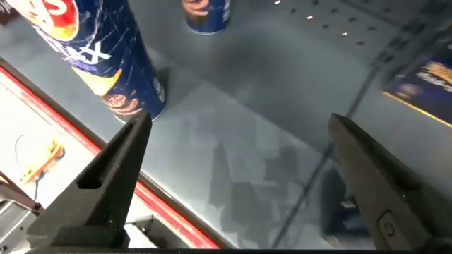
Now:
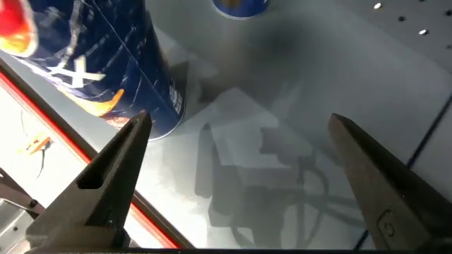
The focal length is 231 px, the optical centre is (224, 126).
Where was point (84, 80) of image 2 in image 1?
[98, 57]
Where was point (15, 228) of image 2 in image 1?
[21, 228]
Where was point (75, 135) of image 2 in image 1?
[81, 125]
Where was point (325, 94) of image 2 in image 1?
[277, 84]
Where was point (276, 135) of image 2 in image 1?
[241, 117]
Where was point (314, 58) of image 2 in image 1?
[266, 58]
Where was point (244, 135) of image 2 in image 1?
[216, 118]
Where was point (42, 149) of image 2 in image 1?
[33, 181]
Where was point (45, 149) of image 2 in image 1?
[36, 180]
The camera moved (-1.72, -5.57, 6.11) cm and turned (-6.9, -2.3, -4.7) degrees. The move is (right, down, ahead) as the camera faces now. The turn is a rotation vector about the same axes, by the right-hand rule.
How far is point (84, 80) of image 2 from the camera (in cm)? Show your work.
Match in image 1: (98, 57)
Lens distortion: small
With the camera's turn undone = (98, 57) rotated by (6.9, 2.3, 4.7) degrees = (112, 17)
Shift in y = 17 - 80 = -63 px
Pixels from centre = 17 - 126 = -109 px
Depth = (focal length * move down - pixels from centre * move ahead) / shift = (231 * (-5.57) - (-109) * 6.11) / (-63) = (-1286.67 - (-665.99)) / (-63) = -620.68 / (-63) = 9.9 cm
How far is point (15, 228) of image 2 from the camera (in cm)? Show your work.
Match in image 1: (21, 228)
Lens distortion: small
With the camera's turn undone = (21, 228) rotated by (6.9, 2.3, 4.7) degrees = (38, 178)
Shift in y = 178 - 228 = -50 px
Pixels from centre = 178 - 126 = 52 px
Depth = (focal length * move down - pixels from centre * move ahead) / shift = (231 * (-5.57) - 52 * 6.11) / (-50) = (-1286.67 - 317.72) / (-50) = -1604.39 / (-50) = 32.1 cm
